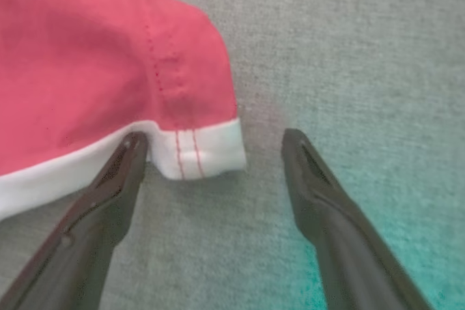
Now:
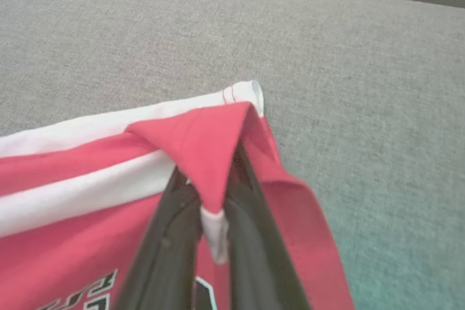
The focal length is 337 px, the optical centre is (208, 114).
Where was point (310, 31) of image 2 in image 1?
out of view
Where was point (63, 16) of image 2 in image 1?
out of view
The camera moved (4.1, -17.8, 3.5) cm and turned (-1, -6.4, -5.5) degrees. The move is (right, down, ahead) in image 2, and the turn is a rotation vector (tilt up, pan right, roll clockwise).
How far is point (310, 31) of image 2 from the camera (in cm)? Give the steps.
Match in image 1: out of view, so can't triangulate
Depth by eye ≈ 18.5 cm
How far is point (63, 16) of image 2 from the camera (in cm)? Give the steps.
Match in image 1: out of view, so can't triangulate
Depth by eye ≈ 23.8 cm
